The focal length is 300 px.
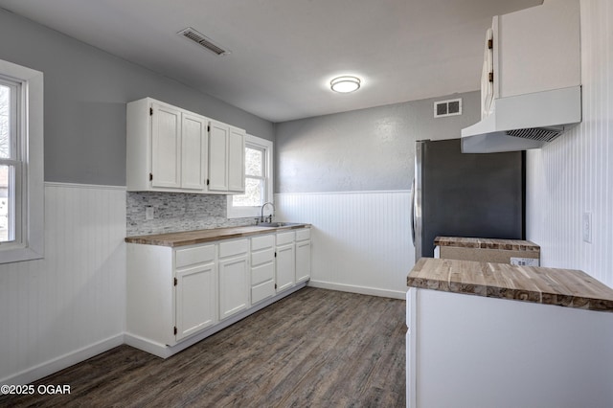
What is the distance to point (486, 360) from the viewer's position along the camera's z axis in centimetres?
105

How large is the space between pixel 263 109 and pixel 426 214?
255cm

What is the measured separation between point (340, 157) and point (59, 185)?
10.0 feet

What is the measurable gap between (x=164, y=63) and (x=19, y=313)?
2.22 meters

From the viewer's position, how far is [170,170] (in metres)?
2.66

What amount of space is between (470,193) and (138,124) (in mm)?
2866

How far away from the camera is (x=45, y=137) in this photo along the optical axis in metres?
2.12

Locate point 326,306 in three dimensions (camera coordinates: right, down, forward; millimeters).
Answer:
(231, 1201, 3496)

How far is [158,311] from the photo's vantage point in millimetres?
2375

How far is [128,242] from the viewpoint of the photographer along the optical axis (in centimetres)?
260

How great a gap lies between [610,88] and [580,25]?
458 mm

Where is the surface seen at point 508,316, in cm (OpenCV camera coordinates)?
(69, 39, 102)

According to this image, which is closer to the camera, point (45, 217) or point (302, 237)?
point (45, 217)

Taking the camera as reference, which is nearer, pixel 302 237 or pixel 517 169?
pixel 517 169

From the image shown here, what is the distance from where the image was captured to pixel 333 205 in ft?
13.7

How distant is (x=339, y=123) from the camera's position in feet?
13.6

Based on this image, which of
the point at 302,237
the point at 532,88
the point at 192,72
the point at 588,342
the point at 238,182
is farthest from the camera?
the point at 302,237

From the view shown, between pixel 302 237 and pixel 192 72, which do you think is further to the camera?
pixel 302 237

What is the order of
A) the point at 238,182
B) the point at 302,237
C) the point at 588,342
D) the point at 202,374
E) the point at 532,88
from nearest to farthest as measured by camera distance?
1. the point at 588,342
2. the point at 532,88
3. the point at 202,374
4. the point at 238,182
5. the point at 302,237

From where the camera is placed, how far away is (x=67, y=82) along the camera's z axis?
7.39 ft

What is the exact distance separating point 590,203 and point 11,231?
3188mm

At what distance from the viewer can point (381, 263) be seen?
3.84 m

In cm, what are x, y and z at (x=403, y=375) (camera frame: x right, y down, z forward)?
(68, 120, 207)
